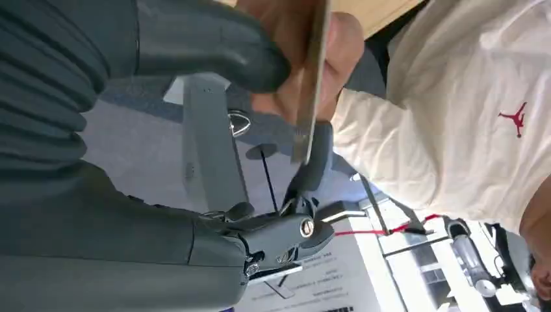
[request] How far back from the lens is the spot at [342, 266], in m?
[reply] 4.893 m.
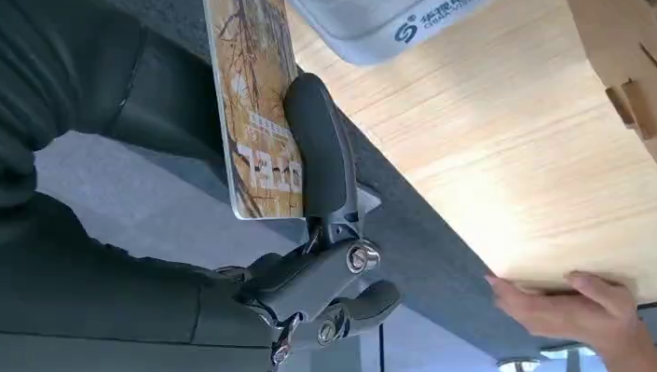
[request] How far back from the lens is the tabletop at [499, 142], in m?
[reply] 0.261 m.
